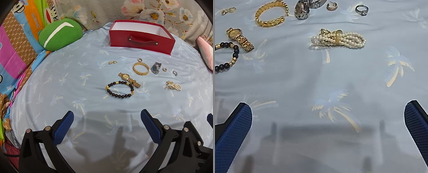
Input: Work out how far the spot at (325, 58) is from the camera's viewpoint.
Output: 9.1in.
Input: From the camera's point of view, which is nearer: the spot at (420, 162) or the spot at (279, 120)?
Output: The spot at (420, 162).
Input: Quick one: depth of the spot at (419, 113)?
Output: 3.7in.
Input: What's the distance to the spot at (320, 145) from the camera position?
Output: 7.0in.
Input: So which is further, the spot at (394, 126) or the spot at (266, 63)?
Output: The spot at (266, 63).
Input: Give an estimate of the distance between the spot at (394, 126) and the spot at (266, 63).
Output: 6.7in.
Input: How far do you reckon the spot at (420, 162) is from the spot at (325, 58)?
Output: 6.4in.
